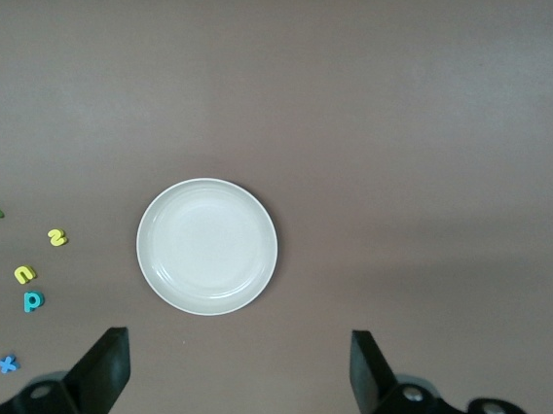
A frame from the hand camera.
1. How far away from the viewer does the point at (494, 197) sit? I need it in centimetres.
Roughly 54.1 cm.
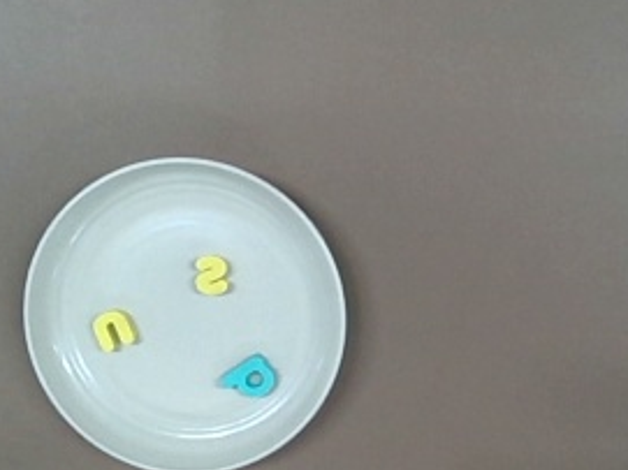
2. How far away from the viewer does the point at (443, 290) sit? I need it in centimetres.
Roughly 56.4 cm.
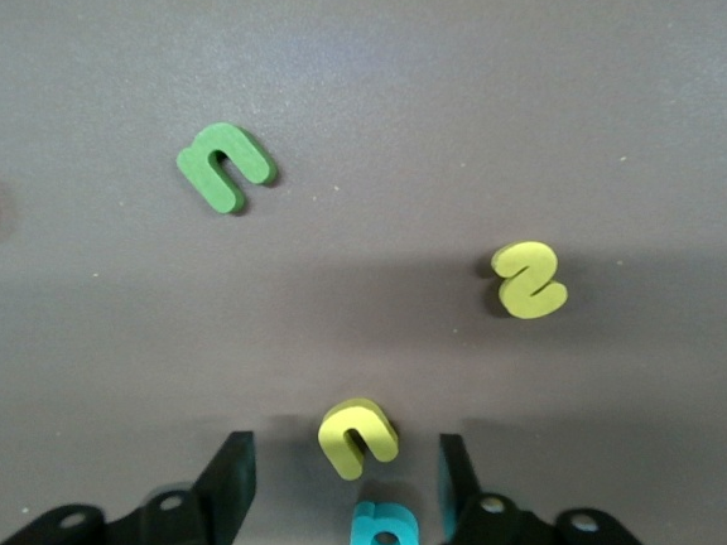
3. How far away from the viewer does the point at (543, 92) sit? I need it in centimetres.
Roughly 15.2 cm.
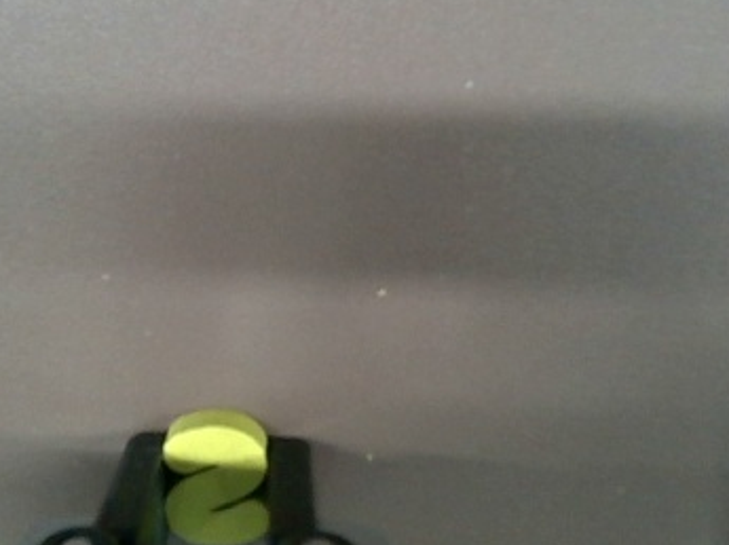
4. How far away from the viewer does the point at (601, 510) sit? I need it in centimetres.
Roughly 16.8 cm.
